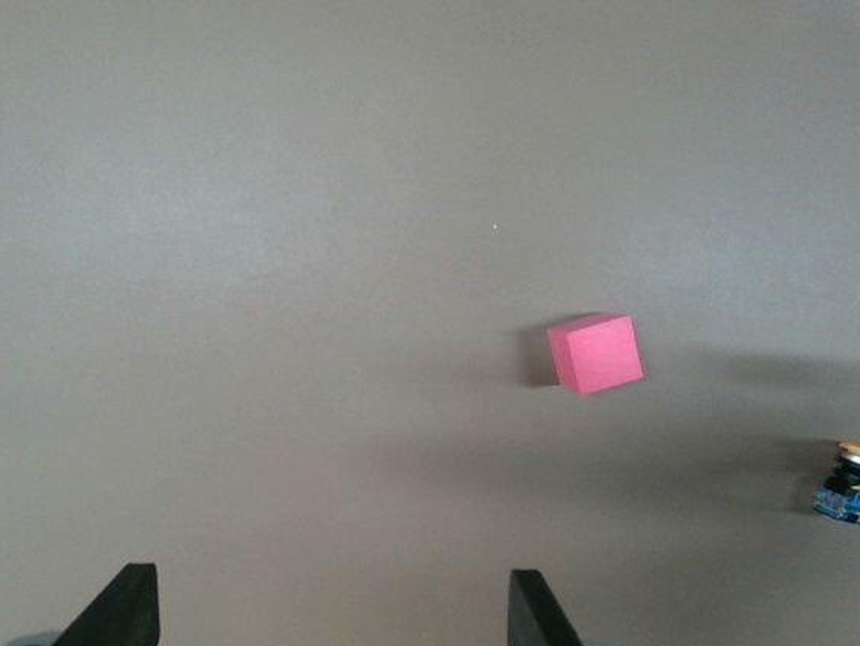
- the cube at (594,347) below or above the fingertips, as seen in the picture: above
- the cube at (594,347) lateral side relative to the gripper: right
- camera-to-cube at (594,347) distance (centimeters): 53.8
